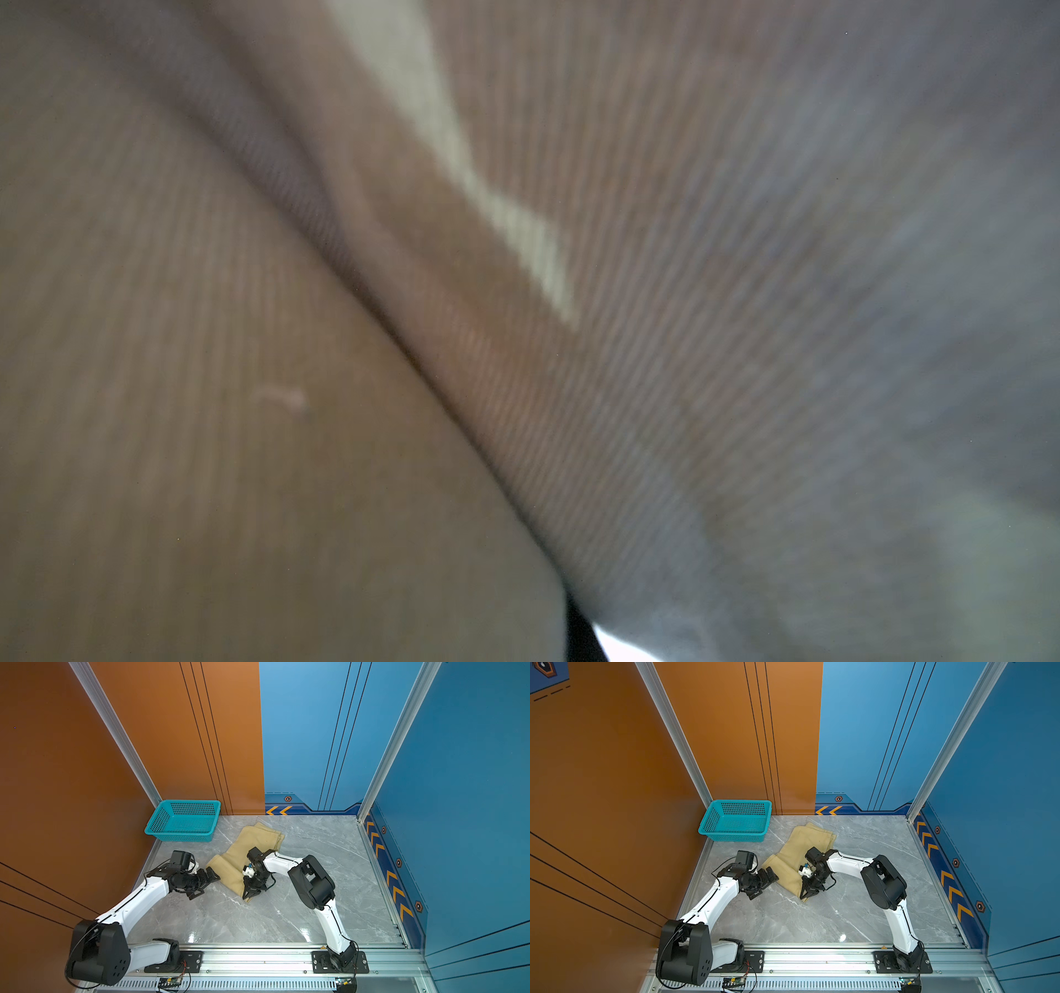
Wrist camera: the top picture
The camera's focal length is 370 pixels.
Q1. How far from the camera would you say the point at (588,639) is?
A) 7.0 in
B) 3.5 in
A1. B

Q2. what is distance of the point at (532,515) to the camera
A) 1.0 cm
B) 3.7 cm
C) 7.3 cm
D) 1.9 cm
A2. C

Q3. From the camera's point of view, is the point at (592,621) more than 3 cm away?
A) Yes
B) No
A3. A

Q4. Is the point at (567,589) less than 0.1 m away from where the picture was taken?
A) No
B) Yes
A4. B

